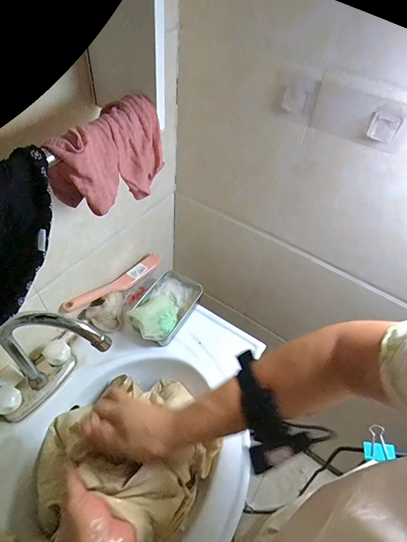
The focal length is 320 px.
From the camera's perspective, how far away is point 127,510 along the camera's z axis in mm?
344

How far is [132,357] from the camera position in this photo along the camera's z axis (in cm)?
61.8

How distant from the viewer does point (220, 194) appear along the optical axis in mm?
652

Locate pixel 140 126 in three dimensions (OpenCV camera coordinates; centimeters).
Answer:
(-7.2, -16.5, 36.7)

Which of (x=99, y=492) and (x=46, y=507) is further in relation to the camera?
(x=46, y=507)

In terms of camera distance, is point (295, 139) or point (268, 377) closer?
point (268, 377)

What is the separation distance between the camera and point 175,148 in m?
0.626

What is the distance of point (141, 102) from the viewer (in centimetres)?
36.2

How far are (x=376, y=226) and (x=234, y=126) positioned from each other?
0.280 m

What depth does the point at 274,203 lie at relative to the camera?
0.599 metres

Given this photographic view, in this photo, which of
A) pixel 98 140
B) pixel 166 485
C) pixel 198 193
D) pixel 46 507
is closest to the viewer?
pixel 98 140

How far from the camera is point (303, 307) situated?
0.753 m

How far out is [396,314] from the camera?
60.9 centimetres

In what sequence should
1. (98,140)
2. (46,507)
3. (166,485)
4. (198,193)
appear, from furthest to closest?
(198,193) → (46,507) → (166,485) → (98,140)

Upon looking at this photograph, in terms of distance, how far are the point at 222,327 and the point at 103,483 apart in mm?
355

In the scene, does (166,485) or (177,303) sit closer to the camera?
(166,485)

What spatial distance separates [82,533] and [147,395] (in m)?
0.233

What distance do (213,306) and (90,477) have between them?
59.0cm

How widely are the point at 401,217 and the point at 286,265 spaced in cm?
26.2

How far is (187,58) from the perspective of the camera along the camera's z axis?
0.499 metres

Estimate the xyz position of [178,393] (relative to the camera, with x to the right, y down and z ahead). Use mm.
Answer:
(-46, 228, 603)

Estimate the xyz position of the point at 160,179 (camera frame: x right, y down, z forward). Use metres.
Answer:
(-0.085, -0.182, 0.647)

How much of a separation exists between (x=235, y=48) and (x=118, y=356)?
1.776 feet
